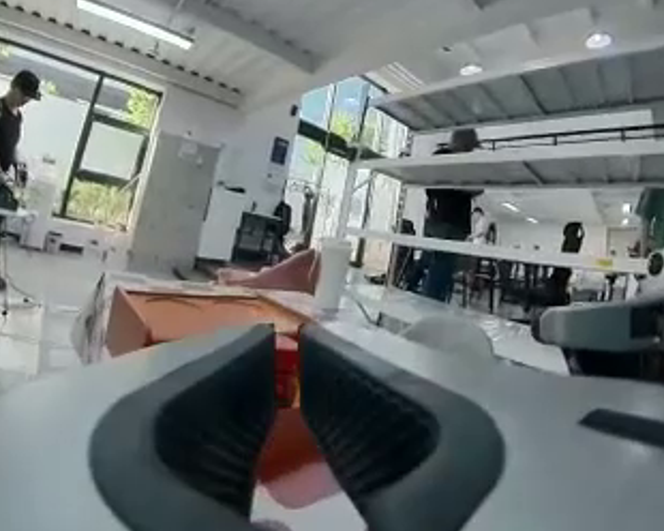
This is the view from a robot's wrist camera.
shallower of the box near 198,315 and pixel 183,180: box near 198,315
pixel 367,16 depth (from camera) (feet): 7.6
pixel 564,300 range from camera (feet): 9.5
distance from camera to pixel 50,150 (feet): 10.6
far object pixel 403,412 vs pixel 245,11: pixel 245,11
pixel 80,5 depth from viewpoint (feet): 5.6
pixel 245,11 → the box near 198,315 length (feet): 10.5
